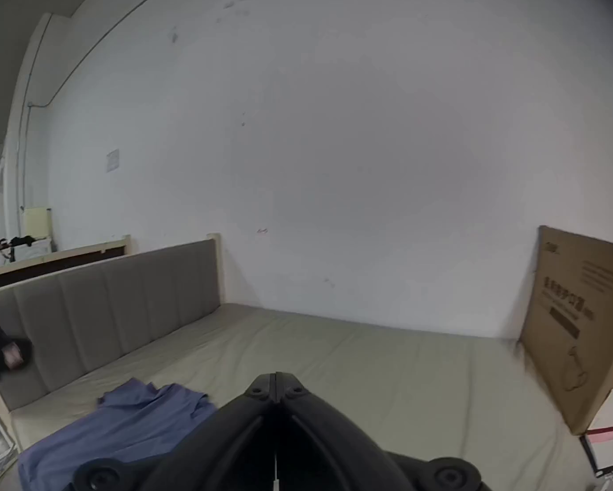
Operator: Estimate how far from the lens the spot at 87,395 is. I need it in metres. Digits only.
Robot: 0.430
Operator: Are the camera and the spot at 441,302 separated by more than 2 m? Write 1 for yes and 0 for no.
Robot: 0
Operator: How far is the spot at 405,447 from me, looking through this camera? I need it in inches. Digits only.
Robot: 15.7
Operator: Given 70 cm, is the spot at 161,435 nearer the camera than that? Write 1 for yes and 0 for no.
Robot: 1
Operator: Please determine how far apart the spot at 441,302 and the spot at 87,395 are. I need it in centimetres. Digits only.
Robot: 130.7
